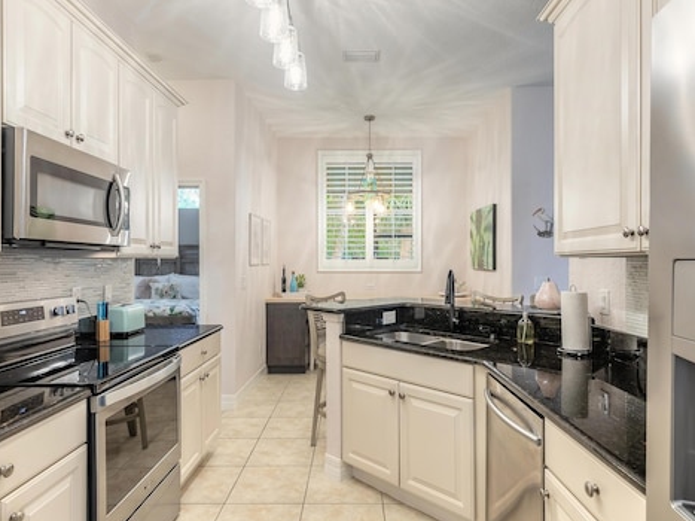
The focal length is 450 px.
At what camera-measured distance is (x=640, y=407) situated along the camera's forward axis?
4.40 ft

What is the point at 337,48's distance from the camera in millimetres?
3467

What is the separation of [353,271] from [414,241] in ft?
3.04

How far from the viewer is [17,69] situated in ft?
5.68

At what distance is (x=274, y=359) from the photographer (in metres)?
5.19

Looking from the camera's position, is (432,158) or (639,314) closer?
(639,314)

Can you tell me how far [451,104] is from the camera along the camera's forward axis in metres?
4.76

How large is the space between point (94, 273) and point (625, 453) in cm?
280

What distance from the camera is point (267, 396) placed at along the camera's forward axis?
171 inches

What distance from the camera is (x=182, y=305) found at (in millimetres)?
4095

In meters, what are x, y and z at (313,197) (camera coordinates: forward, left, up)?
(6.11, 0.46, 0.86)

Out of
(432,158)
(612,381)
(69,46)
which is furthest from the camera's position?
(432,158)

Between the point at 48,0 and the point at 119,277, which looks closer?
the point at 48,0

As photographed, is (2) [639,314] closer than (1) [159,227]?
Yes

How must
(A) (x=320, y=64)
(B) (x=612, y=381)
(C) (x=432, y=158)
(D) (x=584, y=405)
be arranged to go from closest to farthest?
(D) (x=584, y=405)
(B) (x=612, y=381)
(A) (x=320, y=64)
(C) (x=432, y=158)

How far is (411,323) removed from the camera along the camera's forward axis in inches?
115

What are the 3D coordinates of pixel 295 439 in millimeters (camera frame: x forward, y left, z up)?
(3332, 385, -1329)

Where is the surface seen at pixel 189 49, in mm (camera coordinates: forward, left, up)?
(3485, 1224, 1637)

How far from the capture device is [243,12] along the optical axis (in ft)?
9.68

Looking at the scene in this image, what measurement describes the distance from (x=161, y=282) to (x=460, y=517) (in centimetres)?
315

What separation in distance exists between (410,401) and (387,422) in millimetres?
219

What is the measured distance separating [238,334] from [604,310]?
309 centimetres

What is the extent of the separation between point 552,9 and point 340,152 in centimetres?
428
